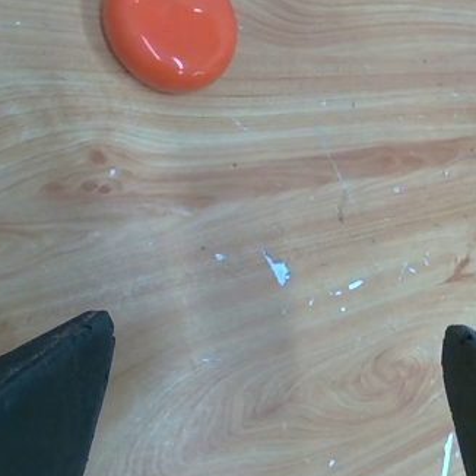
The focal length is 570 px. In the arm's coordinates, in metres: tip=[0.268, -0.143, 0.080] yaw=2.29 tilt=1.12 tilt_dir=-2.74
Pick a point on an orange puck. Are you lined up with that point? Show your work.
Orange puck: at (168, 13)
Going straight down, the gripper lands at: (168, 332)
Gap right in the picture: about -0.016 m
Gap up in the picture: about 0.107 m
Picture right, in the arm's axes = (cos(yaw), sin(yaw)) = (cos(2.29), sin(2.29)) = (-0.659, 0.752)
Picture up, in the arm's axes = (-sin(yaw), cos(yaw)) = (-0.752, -0.659)
Move = gap right * picture right + gap up * picture up = -0.016 * (-0.659, 0.752) + 0.107 * (-0.752, -0.659) = (-0.070, -0.083) m
Target = tip + move = (0.268, -0.143) + (-0.070, -0.083) = (0.198, -0.226) m
Distance to move = sqrt((-0.070)^2 + (-0.083)^2) = 0.109 m
Lined up (within 0.02 m)? 0.109 >= 0.02, so no
